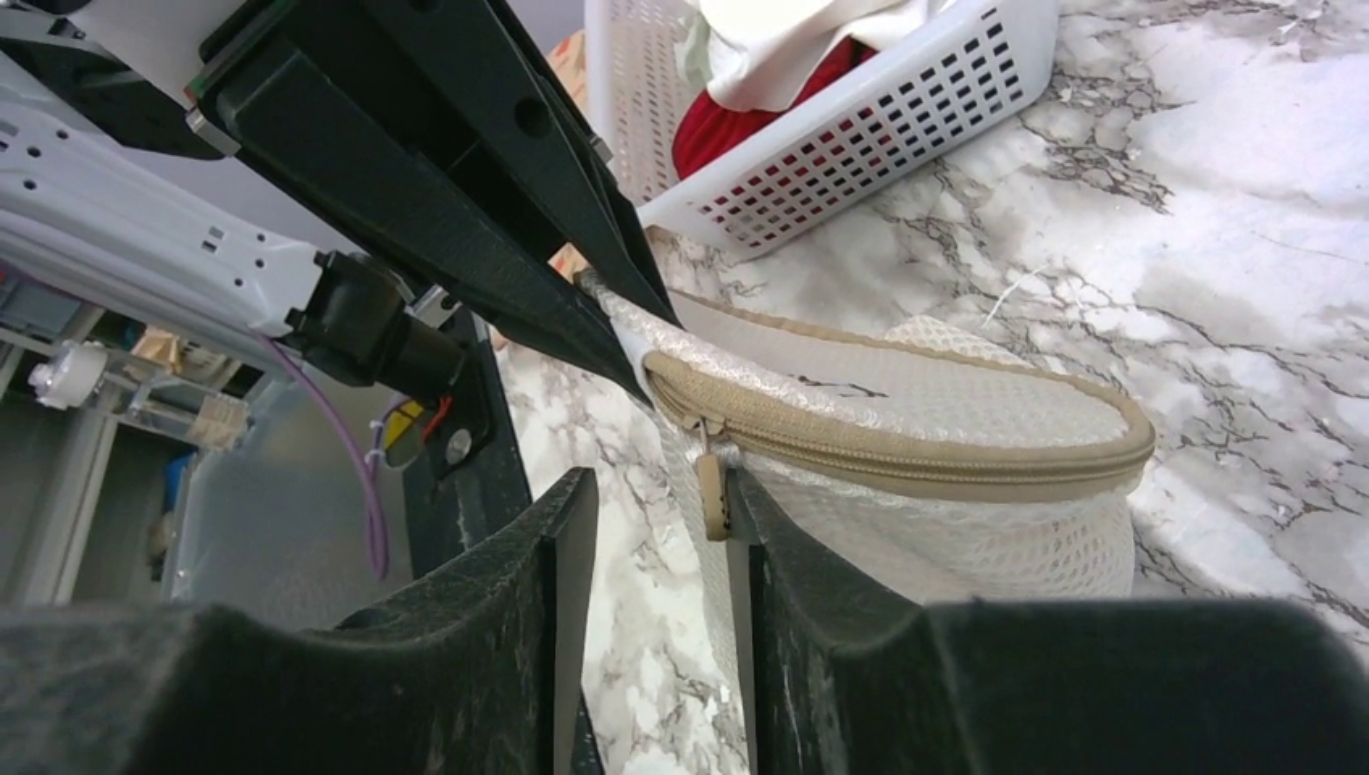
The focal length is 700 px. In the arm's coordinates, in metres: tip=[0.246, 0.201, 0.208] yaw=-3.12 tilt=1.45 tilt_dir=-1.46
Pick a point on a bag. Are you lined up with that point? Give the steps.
Bag: pixel (948, 459)
Going straight down, the gripper lands at: (951, 635)
Gap right in the picture ≈ 0.054 m
Gap up in the picture ≈ -0.003 m
Picture right, in the arm's axes = (cos(yaw), sin(yaw)) = (cos(-3.12), sin(-3.12)) = (-1.000, -0.022)
Picture up, in the arm's axes = (-sin(yaw), cos(yaw)) = (0.022, -1.000)
Move = gap right × picture right + gap up × picture up = 0.054 × (-1.000, -0.022) + (-0.003) × (0.022, -1.000) = (-0.054, 0.002) m
New position = tip + move = (0.246, 0.201) + (-0.054, 0.002) = (0.192, 0.203) m
Distance to move = √((-0.054)² + 0.002²) = 0.054 m
Lined up (within 0.02 m)? 0.054 ≥ 0.02, so no
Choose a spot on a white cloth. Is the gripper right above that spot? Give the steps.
White cloth: pixel (772, 36)
Going straight down, the gripper lands at: (951, 635)
Gap right in the picture ≈ -0.004 m
Gap up in the picture ≈ 0.293 m
Picture right, in the arm's axes = (cos(yaw), sin(yaw)) = (cos(-3.12), sin(-3.12)) = (-1.000, -0.022)
Picture up, in the arm's axes = (-sin(yaw), cos(yaw)) = (0.022, -1.000)
Move = gap right × picture right + gap up × picture up = -0.004 × (-1.000, -0.022) + 0.293 × (0.022, -1.000) = (0.010, -0.293) m
New position = tip + move = (0.246, 0.201) + (0.010, -0.293) = (0.256, -0.092) m
Distance to move = √(0.010² + (-0.293)²) = 0.293 m
Lined up (within 0.02 m)? 0.293 ≥ 0.02, so no
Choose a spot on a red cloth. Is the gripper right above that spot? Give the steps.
Red cloth: pixel (715, 128)
Going straight down, the gripper lands at: (951, 635)
Gap right in the picture ≈ -0.061 m
Gap up in the picture ≈ 0.291 m
Picture right, in the arm's axes = (cos(yaw), sin(yaw)) = (cos(-3.12), sin(-3.12)) = (-1.000, -0.022)
Picture up, in the arm's axes = (-sin(yaw), cos(yaw)) = (0.022, -1.000)
Move = gap right × picture right + gap up × picture up = -0.061 × (-1.000, -0.022) + 0.291 × (0.022, -1.000) = (0.067, -0.290) m
New position = tip + move = (0.246, 0.201) + (0.067, -0.290) = (0.313, -0.089) m
Distance to move = √(0.067² + (-0.290)²) = 0.298 m
Lined up (within 0.02 m)? 0.298 ≥ 0.02, so no
